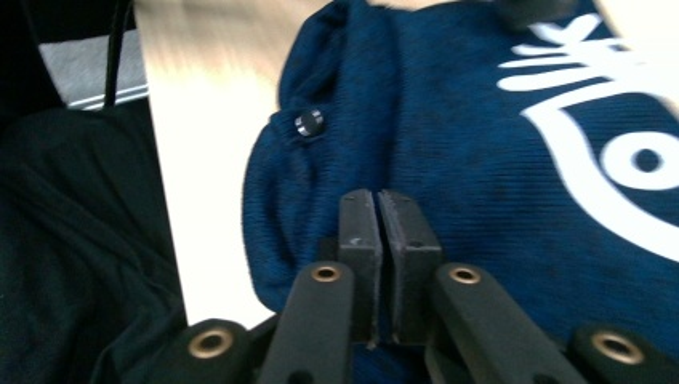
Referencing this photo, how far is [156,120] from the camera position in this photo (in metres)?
0.21

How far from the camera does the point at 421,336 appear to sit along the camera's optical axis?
79 mm

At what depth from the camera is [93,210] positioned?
249mm

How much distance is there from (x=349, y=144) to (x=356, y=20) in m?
0.08

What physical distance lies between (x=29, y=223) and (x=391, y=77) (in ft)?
0.82

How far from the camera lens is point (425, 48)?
18.0 cm

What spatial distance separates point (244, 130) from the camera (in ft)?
0.65

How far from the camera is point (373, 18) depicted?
0.622 feet

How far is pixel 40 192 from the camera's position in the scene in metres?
0.24

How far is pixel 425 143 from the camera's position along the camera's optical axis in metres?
0.15

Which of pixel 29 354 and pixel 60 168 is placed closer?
pixel 29 354

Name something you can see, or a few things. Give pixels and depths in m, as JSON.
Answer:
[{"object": "small dark snap button", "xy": [309, 122], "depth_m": 0.168}, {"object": "garment", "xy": [482, 183], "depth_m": 0.133}]

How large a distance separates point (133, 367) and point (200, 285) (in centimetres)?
10.0

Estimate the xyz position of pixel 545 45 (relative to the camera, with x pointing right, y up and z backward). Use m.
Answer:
(0.104, 0.074, -0.173)

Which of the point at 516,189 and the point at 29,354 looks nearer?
the point at 516,189

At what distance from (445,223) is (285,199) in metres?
0.07

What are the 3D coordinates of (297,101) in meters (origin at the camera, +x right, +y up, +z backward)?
(-0.021, 0.048, -0.181)

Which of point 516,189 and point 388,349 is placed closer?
point 388,349
